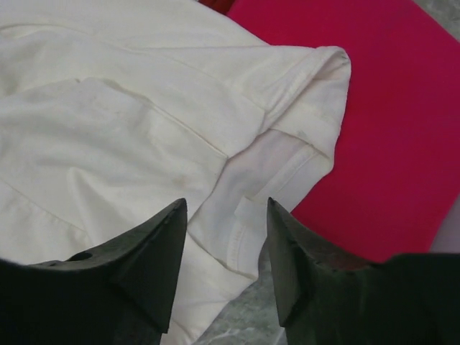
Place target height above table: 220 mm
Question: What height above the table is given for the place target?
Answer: The place target height is 220 mm above the table.

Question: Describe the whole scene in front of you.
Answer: A rumpled white cloth with visible seams or hems fills much of the left and middle of the view. A flat, deep red or pinkish-red area lies to the right, with a grey surface showing around it. Two black gripper fingers reach in from the bottom.

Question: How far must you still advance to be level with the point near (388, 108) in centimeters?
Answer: 10.3 centimetres

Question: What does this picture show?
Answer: It shows a black two-fingered gripper over a crumpled white piece of fabric, next to a flat red area on a grey surface.

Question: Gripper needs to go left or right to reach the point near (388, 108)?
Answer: right

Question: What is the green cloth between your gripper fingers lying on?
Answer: The cloth near your gripper fingers is white, not green, and it lies partly on a red surface and partly on a grey one.

